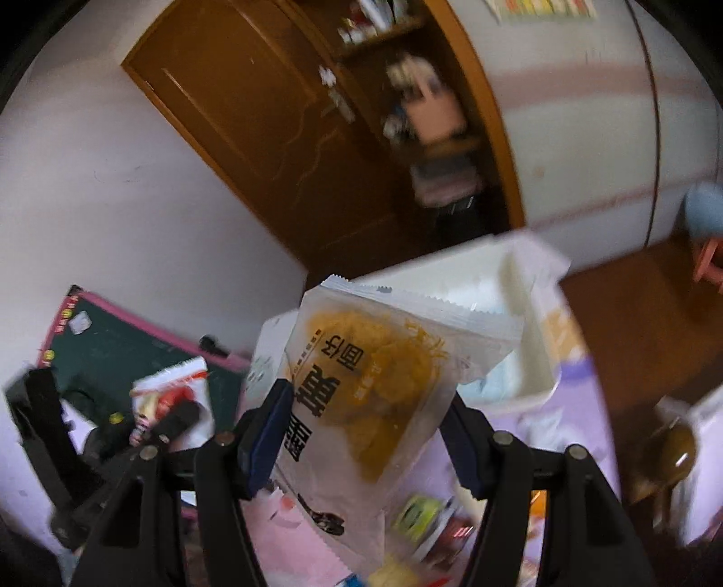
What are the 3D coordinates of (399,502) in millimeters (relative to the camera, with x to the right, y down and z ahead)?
(50, 259, 307)

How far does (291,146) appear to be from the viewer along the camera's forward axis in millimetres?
1224

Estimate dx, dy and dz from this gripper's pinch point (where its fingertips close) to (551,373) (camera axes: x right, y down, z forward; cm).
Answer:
(19.9, 3.0, 10.9)

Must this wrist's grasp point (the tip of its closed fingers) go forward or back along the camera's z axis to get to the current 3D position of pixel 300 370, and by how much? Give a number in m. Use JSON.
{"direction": "back", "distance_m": 0.020}

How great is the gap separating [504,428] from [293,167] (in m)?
1.493

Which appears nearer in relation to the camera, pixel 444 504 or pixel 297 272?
pixel 444 504

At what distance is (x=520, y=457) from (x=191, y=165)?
5.439ft

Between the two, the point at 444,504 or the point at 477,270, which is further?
the point at 477,270

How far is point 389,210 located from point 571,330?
1.371 m

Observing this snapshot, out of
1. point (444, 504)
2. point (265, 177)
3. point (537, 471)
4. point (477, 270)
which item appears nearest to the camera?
point (537, 471)

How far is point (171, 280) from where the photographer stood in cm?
95.0

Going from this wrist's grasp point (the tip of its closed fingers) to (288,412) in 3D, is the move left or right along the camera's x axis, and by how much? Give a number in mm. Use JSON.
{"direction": "left", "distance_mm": 30}

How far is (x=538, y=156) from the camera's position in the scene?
62.8cm

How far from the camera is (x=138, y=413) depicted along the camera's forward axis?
16.0 centimetres

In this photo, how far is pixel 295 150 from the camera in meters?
1.241

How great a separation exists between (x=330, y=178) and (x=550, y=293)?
1.320 meters

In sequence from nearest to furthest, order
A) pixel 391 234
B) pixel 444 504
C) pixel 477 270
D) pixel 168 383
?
pixel 168 383, pixel 444 504, pixel 477 270, pixel 391 234

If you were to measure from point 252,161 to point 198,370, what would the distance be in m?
1.484

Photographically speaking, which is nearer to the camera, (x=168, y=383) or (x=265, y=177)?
(x=168, y=383)

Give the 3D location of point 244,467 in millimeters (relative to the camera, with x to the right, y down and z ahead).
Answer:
(-33, 44, 64)

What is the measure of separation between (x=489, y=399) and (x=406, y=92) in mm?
1286

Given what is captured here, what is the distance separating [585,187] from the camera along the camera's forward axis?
2.196ft

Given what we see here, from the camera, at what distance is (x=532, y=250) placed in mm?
424

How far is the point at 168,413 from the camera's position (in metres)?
0.150

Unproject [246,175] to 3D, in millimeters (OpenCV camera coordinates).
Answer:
(-659, -775, 1343)

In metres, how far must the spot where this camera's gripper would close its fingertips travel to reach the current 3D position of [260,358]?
0.573

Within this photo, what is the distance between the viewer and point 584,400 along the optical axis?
25.5 centimetres
